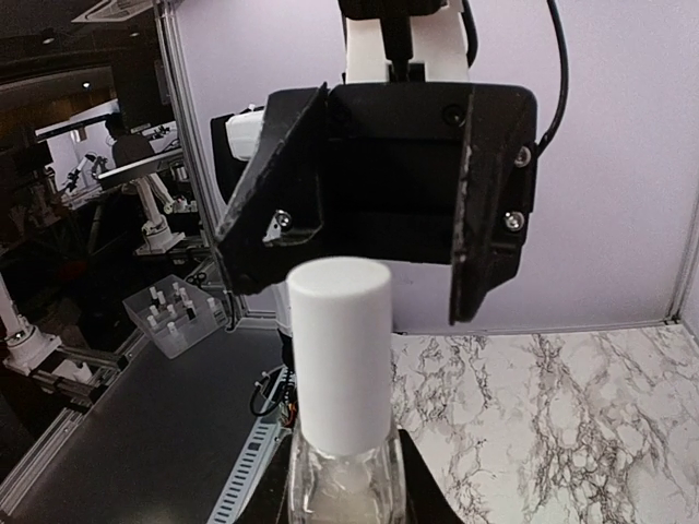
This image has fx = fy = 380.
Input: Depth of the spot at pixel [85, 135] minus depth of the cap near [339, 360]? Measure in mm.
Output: Roughly 3024mm.
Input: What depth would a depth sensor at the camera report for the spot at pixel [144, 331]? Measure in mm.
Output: Roughly 829mm.
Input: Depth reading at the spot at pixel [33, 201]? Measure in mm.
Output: Roughly 2350mm.
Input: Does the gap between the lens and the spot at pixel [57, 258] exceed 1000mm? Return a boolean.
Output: True
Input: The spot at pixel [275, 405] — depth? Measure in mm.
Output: Roughly 558mm.
